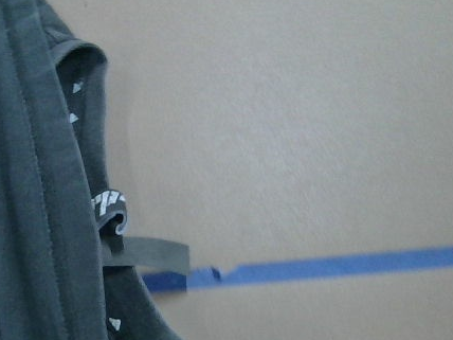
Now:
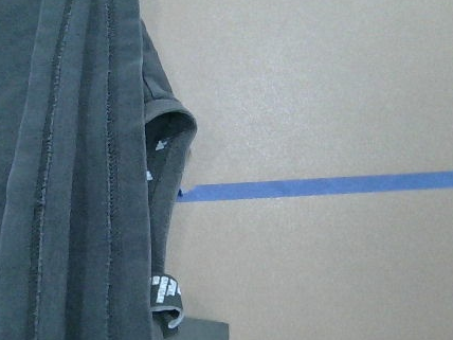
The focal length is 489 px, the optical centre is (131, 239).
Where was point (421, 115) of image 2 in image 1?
out of view
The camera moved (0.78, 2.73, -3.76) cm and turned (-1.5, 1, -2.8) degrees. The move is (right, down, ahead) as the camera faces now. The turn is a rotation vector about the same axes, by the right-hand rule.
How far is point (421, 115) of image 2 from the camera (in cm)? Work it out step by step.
Same point in image 1: out of view, so can't triangulate
Depth ≈ 27.7 cm
